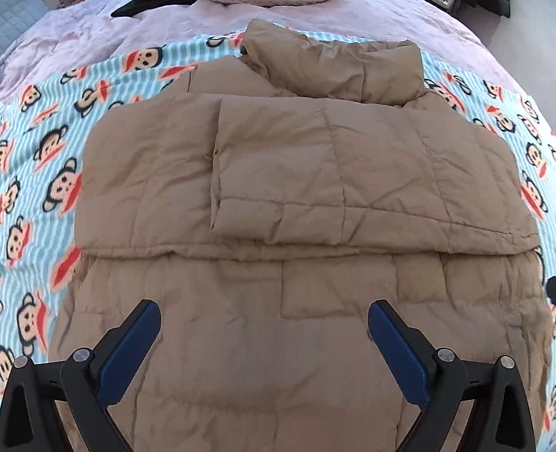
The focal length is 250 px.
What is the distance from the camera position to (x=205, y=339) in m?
0.15

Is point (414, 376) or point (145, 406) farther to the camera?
point (145, 406)

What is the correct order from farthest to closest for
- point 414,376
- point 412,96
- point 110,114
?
1. point 412,96
2. point 110,114
3. point 414,376

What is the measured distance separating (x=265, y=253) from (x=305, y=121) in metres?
0.12

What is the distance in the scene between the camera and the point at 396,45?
25.2 centimetres

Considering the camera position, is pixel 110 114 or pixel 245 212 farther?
pixel 110 114

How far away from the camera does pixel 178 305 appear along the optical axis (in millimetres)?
164

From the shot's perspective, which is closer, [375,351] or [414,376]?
[414,376]

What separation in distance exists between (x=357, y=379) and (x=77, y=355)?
0.16 meters

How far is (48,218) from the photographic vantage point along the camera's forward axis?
208 millimetres

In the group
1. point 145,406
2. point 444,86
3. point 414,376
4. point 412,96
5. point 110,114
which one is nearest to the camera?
point 414,376

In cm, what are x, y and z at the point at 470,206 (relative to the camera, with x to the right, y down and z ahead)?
(18.0, -1.9, 18.4)

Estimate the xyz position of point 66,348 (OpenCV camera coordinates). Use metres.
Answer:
(-0.177, 0.104, 0.135)

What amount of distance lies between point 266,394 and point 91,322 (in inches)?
5.99

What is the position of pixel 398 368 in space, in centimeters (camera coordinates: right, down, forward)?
(4.5, 5.2, 7.5)

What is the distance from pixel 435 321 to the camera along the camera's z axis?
0.16 m

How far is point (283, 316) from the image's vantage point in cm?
16.3

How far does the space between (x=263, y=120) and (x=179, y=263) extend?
13.7 centimetres

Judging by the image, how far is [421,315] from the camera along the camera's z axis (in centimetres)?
16.7

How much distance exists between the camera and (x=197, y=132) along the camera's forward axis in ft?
0.68

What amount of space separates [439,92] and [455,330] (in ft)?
1.19

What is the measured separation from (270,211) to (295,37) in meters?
0.23

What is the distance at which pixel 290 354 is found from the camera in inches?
5.81
